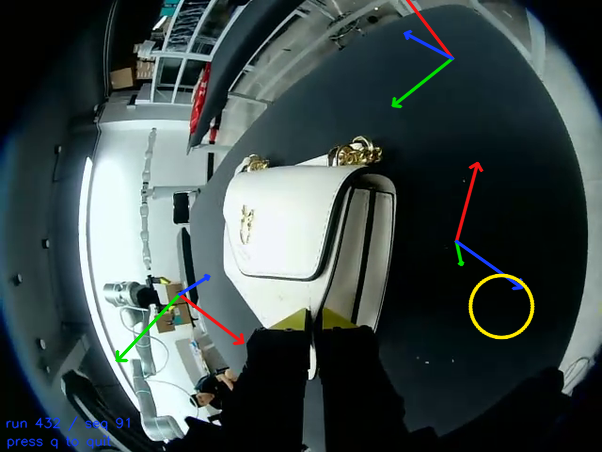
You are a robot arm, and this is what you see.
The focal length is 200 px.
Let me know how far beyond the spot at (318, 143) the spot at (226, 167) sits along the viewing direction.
22.2 centimeters
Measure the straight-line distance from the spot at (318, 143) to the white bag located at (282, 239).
11.5 centimeters
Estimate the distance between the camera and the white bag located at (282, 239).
12.5 centimeters
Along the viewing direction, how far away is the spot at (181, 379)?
213.9 centimeters
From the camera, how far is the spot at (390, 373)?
13.4 centimeters
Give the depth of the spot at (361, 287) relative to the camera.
13.2 centimeters
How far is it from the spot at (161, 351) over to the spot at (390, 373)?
355.7 centimeters
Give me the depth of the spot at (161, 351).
204.3 centimeters
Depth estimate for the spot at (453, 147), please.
9.4 centimeters
